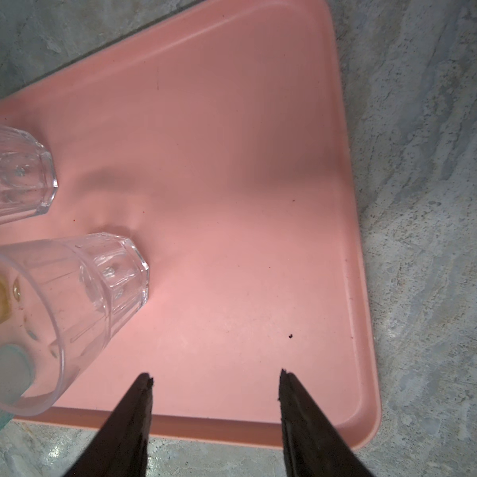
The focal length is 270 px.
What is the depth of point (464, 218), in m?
0.14
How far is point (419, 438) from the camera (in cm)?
16.9
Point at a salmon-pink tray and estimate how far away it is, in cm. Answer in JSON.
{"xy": [191, 128], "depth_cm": 17.6}
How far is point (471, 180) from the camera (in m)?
0.14
